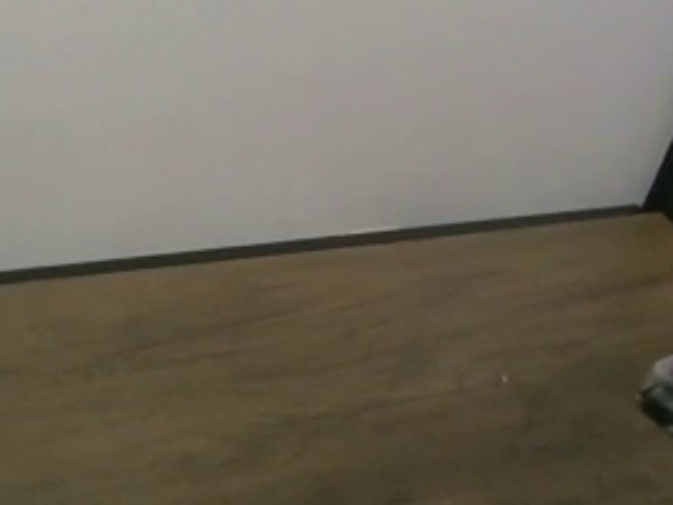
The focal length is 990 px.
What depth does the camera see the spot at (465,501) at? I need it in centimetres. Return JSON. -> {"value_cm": 60.0}
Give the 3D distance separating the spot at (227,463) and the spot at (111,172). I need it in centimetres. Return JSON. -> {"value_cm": 23.8}
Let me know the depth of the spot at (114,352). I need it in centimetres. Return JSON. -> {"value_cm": 64.0}
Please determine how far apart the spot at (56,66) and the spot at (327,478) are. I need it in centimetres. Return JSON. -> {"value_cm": 31.5}
